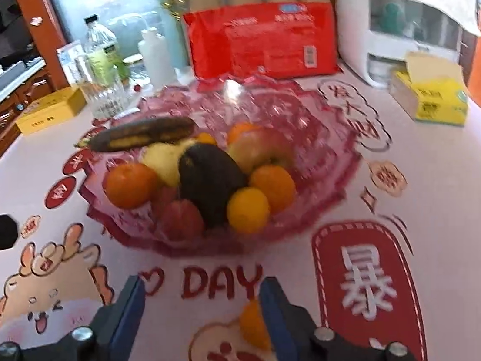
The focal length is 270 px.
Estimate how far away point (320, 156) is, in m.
0.24
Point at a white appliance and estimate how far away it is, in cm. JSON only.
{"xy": [380, 25], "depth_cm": 28.9}
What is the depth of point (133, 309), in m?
0.09
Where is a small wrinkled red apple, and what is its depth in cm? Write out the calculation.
Position in the image: (180, 222)
Opposite edges: (160, 227), (200, 214)
Size in the image = √((200 - 160)² + (227 - 214)²) = 42 px
True size ≈ 3.2 cm
Distance from the camera = focal length · true size / size in the image = 270 · 3.2 / 42 = 20.6 cm
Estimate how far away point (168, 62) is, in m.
0.49
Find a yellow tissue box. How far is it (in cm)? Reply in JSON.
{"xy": [64, 104], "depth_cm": 49.8}
